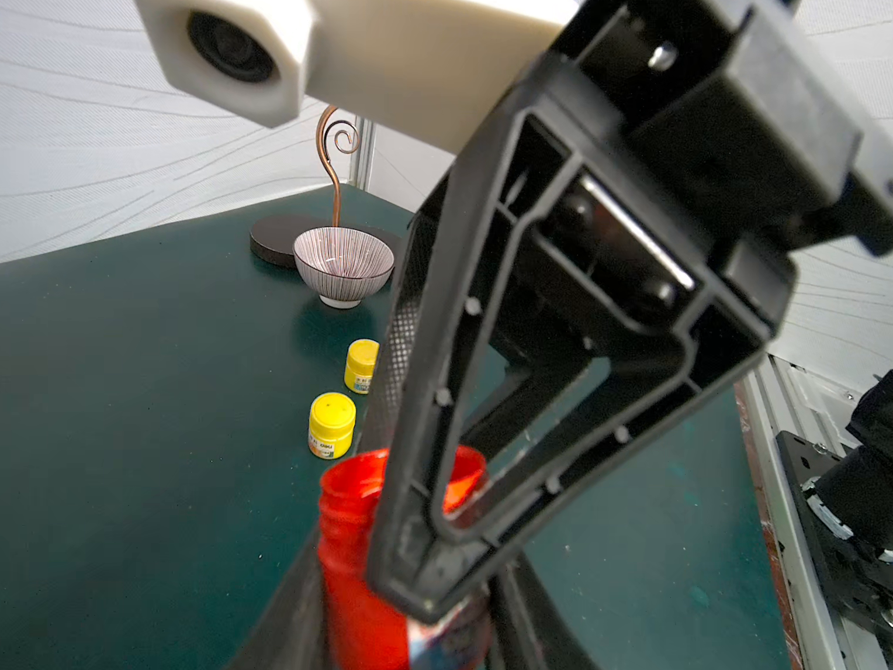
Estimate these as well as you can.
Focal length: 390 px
Q1. how far do the fingers have to go forward to get to the yellow paint jar at (334, 409)
Measure in mm.
A1. About 166 millimeters, forward only.

Q2. what's the side-to-side gap from the fingers to the yellow paint jar at (334, 409)
Measure in mm.
A2. Just about 60 millimeters left.

Q3. What's the sideways correction so the jaws line up with the striped bowl at (346, 263)? Measure in mm.
A3. 85 millimeters left, roughly.

